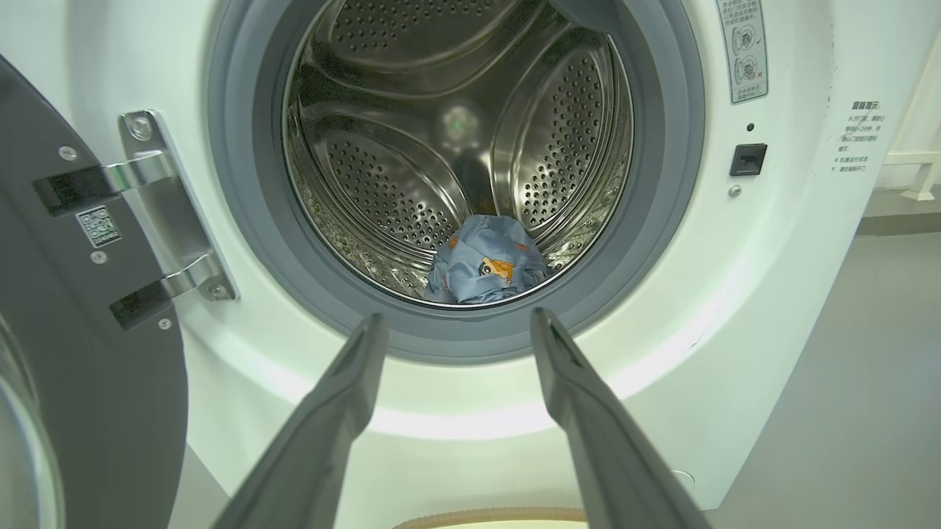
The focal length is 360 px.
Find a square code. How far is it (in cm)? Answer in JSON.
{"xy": [98, 225], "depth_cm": 17.9}
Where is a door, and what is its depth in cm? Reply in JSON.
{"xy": [88, 382], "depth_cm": 17.4}
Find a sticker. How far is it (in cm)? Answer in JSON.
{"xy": [742, 47], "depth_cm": 20.1}
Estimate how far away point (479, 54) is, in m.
0.477
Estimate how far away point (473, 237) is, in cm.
41.2
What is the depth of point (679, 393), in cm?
31.0
